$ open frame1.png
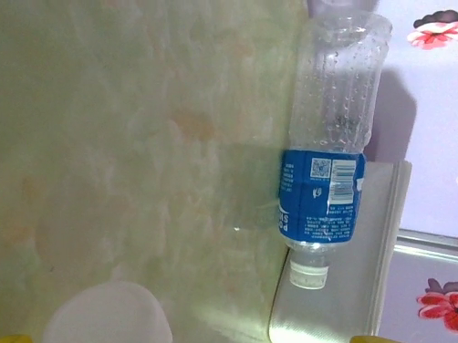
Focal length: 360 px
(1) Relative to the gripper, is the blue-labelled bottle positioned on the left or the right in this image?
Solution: right
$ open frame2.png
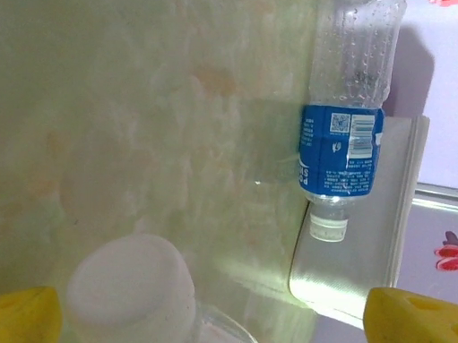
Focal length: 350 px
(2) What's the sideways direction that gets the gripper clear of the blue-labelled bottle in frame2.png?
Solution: left
